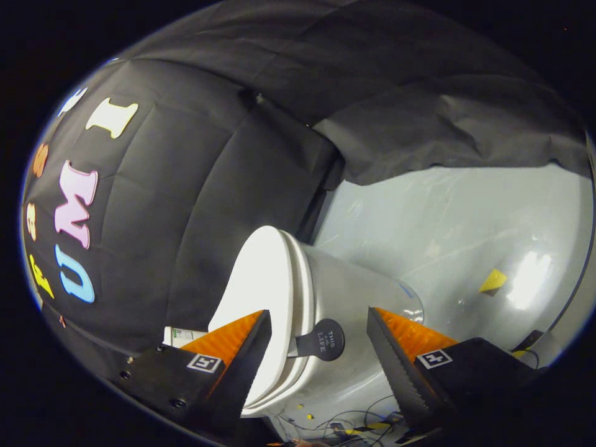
### How far is it from pixel column 320, row 237 over to the pale glossy floor at column 463, row 223? Give it in centimetres. Number only.
75

### nearer the camera? the pale glossy floor at column 463, row 223 or pixel column 390, row 124
pale glossy floor at column 463, row 223

### the camera and pixel column 272, row 208 more than 200cm apart?
No

### How far away does pixel column 433, row 174 sit from the point where this was shot? Give it in centimetres. Number only.
60

### How far away does pixel column 315, row 82 sit from the point where this was shot? Give it in centimetres. Number only.
60

### How far does pixel column 320, row 237 lie from the point of view of this shot? Give it in centimetres. Number only.
108

### which one closer to camera, pixel column 338, row 87 or pixel column 238, row 146?
pixel column 338, row 87

### Estimate the distance that separates pixel column 433, row 174 and pixel column 315, row 82. Give it in centimetres. Number only.
63

